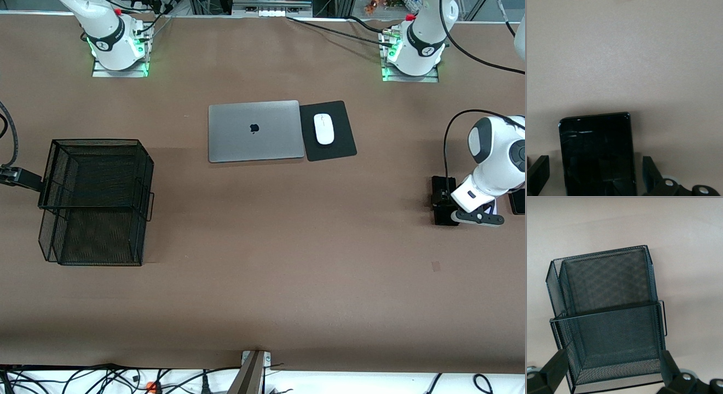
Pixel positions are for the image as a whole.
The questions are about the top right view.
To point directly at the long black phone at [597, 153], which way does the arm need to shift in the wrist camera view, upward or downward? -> Up.
